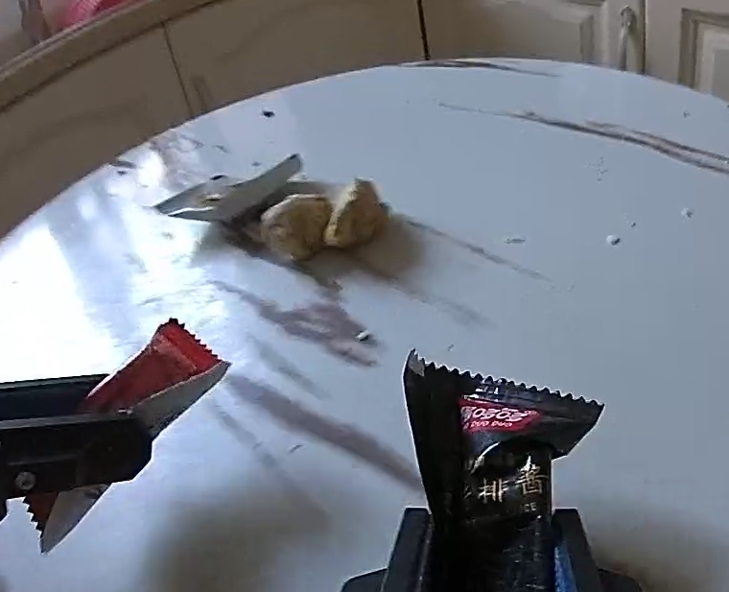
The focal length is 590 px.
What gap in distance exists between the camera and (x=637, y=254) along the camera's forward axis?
7.72 inches

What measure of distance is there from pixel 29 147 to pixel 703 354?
0.714m

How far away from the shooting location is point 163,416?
16.3 centimetres

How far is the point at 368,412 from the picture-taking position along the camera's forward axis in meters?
0.168

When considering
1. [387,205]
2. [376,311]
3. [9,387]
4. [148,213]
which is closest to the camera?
[9,387]

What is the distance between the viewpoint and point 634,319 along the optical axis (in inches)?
6.74

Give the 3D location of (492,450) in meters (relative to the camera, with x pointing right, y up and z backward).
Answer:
(0.024, -0.029, -0.107)

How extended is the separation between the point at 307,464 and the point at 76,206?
31.0 centimetres

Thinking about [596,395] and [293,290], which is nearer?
[596,395]

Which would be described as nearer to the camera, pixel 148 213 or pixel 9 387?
pixel 9 387

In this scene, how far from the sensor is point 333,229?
231mm

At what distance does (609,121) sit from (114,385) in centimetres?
26.6

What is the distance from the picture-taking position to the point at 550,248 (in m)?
0.210

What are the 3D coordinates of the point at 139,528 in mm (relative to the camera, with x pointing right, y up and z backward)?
(-69, -64, -156)

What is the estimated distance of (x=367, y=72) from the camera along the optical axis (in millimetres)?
433

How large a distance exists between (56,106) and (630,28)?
0.710 m

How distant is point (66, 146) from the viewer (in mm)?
646

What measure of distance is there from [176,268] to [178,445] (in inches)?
4.32

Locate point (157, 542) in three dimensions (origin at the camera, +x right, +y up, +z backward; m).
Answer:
(-0.061, -0.066, -0.150)

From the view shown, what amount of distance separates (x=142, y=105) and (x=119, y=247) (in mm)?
472

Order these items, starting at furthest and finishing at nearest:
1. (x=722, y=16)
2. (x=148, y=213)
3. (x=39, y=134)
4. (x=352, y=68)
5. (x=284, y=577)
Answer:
(x=352, y=68), (x=39, y=134), (x=722, y=16), (x=148, y=213), (x=284, y=577)

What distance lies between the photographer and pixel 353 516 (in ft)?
0.466

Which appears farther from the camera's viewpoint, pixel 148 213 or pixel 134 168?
pixel 134 168
